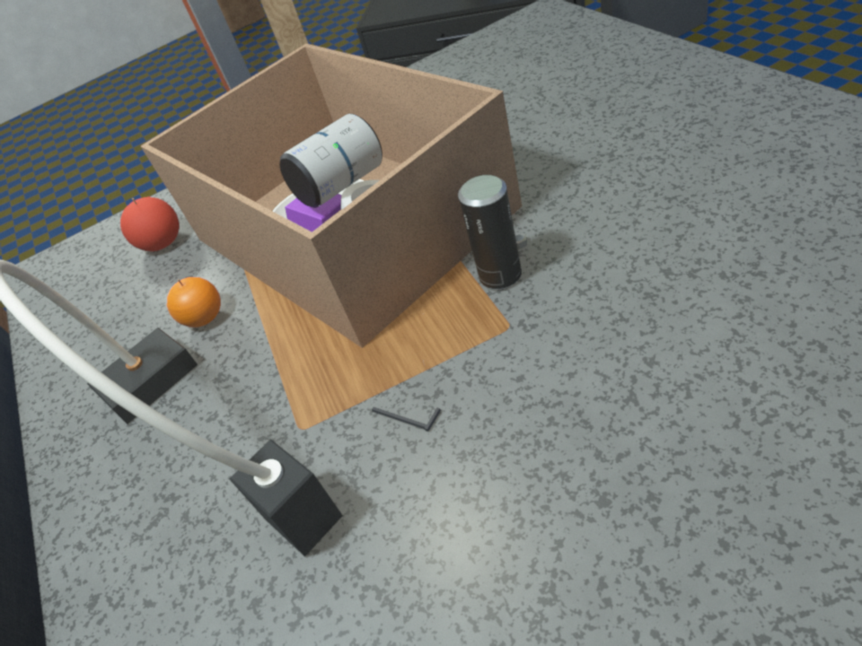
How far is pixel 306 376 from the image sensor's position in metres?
0.769

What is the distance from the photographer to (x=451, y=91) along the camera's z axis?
82.7 centimetres

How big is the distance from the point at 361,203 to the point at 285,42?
160.1cm

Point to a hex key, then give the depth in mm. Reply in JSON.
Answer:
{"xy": [409, 420], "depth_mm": 684}

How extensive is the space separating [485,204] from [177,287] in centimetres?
41.8

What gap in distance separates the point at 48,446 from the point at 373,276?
444mm

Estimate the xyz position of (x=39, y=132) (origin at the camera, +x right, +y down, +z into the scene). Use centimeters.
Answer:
(-189.1, -92.3, 317.8)

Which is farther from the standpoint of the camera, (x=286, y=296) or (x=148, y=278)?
(x=148, y=278)

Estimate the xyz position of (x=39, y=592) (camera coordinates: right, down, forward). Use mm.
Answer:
(-470, 324, 788)

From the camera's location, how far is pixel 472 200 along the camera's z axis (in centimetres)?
70.1

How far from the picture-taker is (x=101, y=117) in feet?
10.258

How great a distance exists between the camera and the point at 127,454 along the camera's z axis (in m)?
0.751

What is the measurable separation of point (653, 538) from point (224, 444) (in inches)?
17.88

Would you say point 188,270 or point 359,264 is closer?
point 359,264

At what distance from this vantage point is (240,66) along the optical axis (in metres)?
2.720

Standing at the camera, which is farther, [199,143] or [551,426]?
[199,143]

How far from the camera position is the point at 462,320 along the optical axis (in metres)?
0.771

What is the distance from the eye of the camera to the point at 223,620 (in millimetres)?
588
